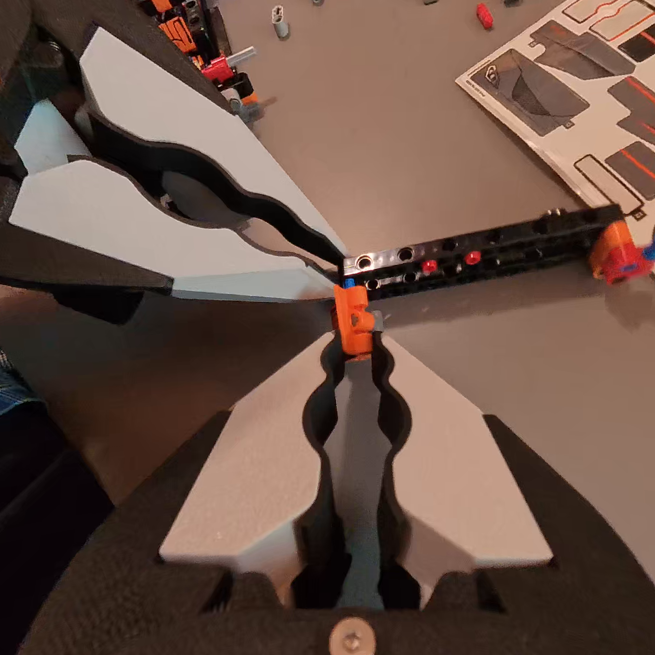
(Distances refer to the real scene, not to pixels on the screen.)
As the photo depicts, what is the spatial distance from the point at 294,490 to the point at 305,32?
280mm

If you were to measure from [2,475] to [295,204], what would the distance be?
0.162m

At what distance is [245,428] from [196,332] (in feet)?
0.393

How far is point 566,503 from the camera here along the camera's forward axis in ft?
0.215

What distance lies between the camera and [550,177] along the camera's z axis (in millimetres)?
173

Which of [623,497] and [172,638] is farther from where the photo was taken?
[623,497]

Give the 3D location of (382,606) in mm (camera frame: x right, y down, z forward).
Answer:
(20, 98, 125)

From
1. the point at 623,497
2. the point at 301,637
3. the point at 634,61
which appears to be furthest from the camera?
the point at 634,61

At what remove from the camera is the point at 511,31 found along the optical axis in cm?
21.2

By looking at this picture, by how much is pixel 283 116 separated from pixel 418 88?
7.5 cm

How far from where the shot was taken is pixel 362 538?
13.6cm

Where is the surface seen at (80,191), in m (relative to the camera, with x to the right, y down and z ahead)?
(-0.068, -0.036, 0.121)

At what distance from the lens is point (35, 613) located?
133 millimetres

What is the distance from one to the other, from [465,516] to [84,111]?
161mm

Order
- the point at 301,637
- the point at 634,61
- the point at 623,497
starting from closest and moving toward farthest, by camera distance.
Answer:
the point at 301,637 < the point at 623,497 < the point at 634,61

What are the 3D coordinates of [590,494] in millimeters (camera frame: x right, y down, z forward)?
(89, 57, 120)

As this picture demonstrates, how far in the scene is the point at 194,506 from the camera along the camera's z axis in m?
0.070

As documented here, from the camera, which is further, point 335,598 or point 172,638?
point 335,598

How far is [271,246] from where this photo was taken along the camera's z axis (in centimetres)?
20.7

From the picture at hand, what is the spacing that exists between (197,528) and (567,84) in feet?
0.743

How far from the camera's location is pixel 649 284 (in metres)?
0.141

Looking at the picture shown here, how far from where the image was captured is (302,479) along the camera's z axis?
0.242ft
